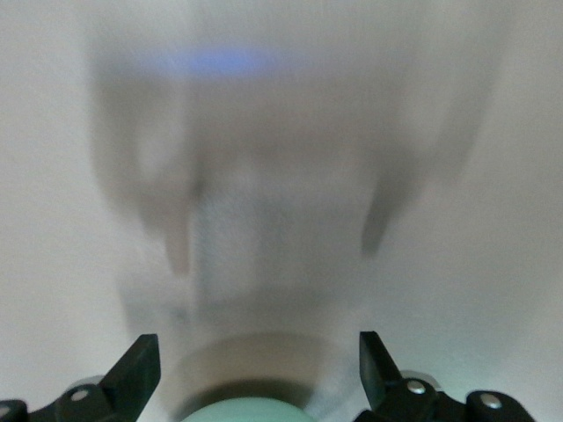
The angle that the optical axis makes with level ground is 60 degrees.
